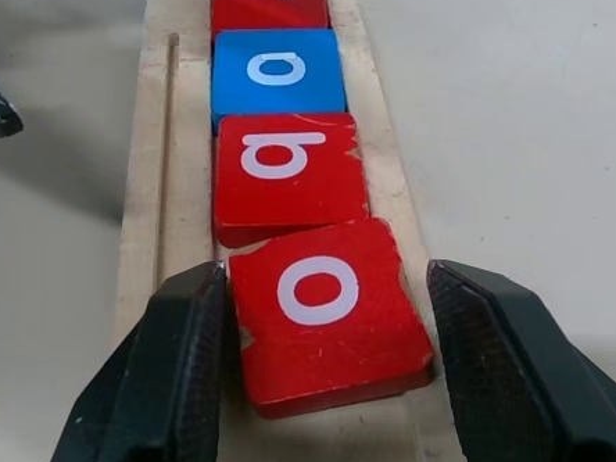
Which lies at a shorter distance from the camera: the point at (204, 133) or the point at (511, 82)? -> the point at (204, 133)
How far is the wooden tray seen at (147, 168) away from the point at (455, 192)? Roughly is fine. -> 7 cm
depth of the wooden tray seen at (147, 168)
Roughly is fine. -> 12 cm
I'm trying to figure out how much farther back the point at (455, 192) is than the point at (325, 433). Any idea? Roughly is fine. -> 4 cm
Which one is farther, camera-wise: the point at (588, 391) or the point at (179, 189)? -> the point at (179, 189)
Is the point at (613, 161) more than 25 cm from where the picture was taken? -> no
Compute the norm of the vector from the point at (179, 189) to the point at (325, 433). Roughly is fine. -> 6 cm
